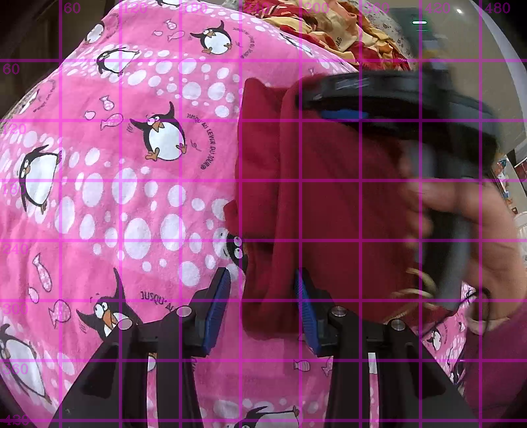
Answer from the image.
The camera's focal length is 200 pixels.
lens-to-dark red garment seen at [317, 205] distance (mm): 135
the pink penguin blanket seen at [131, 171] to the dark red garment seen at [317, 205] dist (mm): 128
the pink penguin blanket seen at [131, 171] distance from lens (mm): 112
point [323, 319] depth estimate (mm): 72
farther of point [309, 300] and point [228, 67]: point [228, 67]
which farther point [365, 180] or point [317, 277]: point [365, 180]
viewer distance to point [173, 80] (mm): 142
